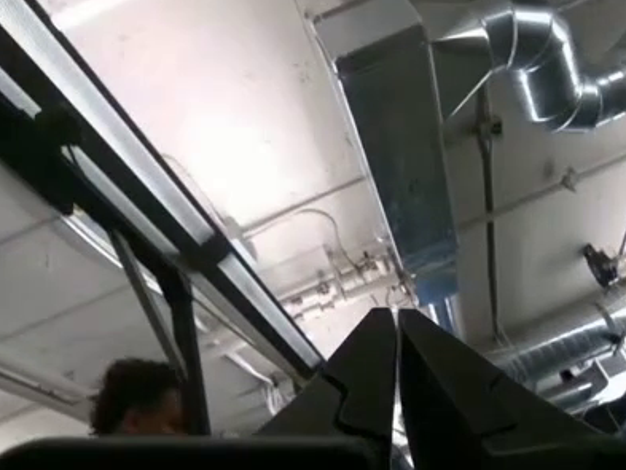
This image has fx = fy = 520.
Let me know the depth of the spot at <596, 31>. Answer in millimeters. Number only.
2305

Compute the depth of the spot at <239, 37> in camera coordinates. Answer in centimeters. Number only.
192

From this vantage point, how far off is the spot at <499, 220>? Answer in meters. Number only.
3.15

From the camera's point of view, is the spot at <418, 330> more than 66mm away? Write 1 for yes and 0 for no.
1

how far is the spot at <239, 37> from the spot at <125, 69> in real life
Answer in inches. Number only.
17

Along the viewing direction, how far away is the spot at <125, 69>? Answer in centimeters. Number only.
190

